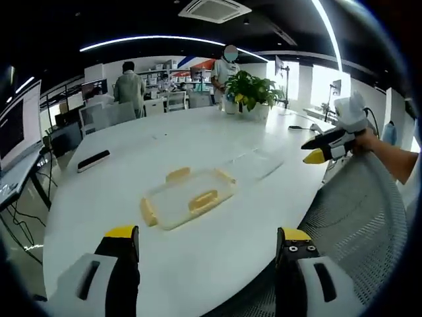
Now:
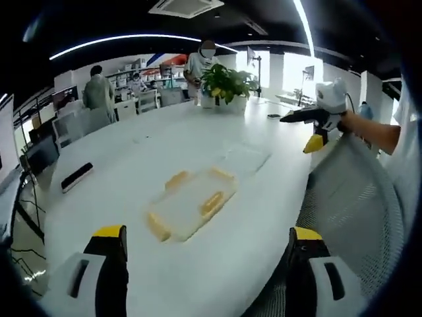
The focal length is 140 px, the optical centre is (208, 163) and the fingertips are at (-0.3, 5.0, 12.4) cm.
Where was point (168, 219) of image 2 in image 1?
[158, 208]
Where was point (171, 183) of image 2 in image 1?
[172, 177]
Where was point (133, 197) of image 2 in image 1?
[137, 186]
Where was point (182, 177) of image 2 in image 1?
[184, 174]
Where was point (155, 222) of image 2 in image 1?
[147, 209]
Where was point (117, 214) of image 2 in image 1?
[119, 198]
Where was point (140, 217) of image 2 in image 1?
[137, 203]
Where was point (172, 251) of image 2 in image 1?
[154, 237]
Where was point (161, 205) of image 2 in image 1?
[157, 195]
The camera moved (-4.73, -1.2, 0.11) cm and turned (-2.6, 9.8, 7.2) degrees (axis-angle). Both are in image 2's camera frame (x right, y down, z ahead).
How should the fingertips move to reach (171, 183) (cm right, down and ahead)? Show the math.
Same point in image 1: (172, 177)
Lens distortion: small
With the camera's turn undone = (172, 177) rotated by (2.6, -9.8, -7.2) degrees = (147, 177)
Disparity in x = 147 - 171 = -24 px
Pixels from centre = 147 - 208 = -61 px
Depth = (focal length * move right - pixels from centre * move ahead) / disparity = (140 * (-4.73) - (-61) * 0.11) / (-24) = (-662.2 - (-6.71)) / (-24) = -655.49 / (-24) = 27.3 cm
Right of the camera ~ -7.6 cm
Down from the camera ~ 4.2 cm
From the fingertips = (right, down, depth) - fingertips = (-7.6, 4.2, 27.3) - (-0.3, 5.0, 12.4) = (-7.3, -0.8, 14.9) cm
Between the fingers? no
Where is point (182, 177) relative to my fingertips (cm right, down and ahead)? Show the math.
Same point in image 1: (184, 174)
Lens distortion: small
With the camera's turn undone = (184, 174) rotated by (2.6, -9.8, -7.2) degrees = (160, 173)
Disparity in x = 160 - 182 = -22 px
Pixels from centre = 160 - 208 = -48 px
Depth = (focal length * move right - pixels from centre * move ahead) / disparity = (140 * (-4.73) - (-48) * 0.11) / (-22) = (-662.2 - (-5.28)) / (-22) = -656.92 / (-22) = 29.9 cm
Right of the camera ~ -5.8 cm
Down from the camera ~ 3.2 cm
From the fingertips = (right, down, depth) - fingertips = (-5.8, 3.2, 29.9) - (-0.3, 5.0, 12.4) = (-5.5, -1.8, 17.5) cm
Between the fingers? no
